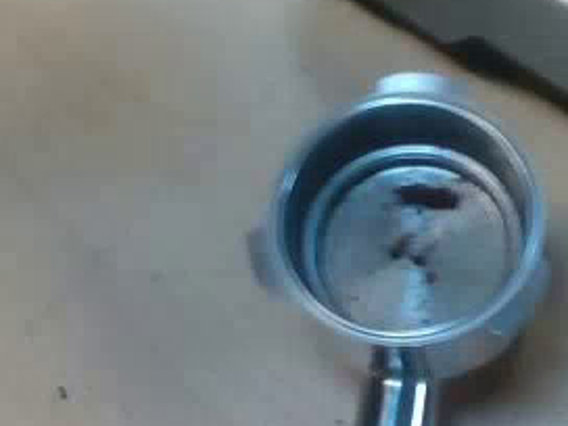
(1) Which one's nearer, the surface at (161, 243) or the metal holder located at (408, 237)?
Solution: the metal holder located at (408, 237)
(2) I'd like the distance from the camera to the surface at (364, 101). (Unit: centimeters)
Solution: 28.2 centimeters
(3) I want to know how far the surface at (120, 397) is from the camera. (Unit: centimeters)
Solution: 33.1 centimeters
